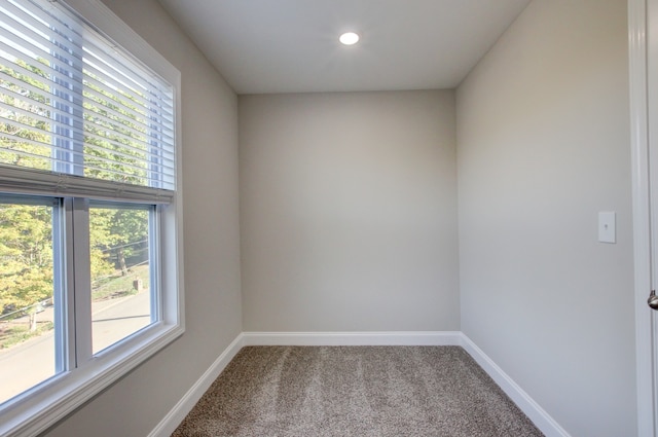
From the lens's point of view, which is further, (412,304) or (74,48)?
(412,304)

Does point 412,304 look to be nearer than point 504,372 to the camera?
No

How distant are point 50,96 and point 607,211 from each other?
225 cm

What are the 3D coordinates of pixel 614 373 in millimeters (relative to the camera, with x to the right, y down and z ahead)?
(1208, 657, 1247)

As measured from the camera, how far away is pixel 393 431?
1.73m

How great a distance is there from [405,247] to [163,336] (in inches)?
82.8

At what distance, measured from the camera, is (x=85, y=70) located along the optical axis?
124cm

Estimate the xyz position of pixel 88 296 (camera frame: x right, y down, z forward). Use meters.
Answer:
(-1.04, 0.34, 1.27)

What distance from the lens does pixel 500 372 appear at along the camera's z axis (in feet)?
7.02

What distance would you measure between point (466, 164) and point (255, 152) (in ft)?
6.55

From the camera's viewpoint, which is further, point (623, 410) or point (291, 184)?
point (291, 184)

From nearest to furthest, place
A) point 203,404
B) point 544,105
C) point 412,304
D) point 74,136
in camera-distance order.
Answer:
point 74,136, point 544,105, point 203,404, point 412,304

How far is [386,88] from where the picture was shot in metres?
2.82

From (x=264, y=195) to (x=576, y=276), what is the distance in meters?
2.43

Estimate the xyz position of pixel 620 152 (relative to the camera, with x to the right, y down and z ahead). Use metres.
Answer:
(1.18, -0.27, 1.19)

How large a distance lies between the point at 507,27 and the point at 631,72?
1107mm

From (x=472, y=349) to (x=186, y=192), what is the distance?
2.66m

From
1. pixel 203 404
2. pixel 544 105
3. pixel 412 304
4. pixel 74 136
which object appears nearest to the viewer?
pixel 74 136

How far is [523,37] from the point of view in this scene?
180 cm

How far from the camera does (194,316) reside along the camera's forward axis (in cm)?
202

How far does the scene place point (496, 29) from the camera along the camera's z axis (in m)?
1.97

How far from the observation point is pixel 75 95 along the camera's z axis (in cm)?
118

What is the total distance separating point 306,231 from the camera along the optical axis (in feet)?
9.54
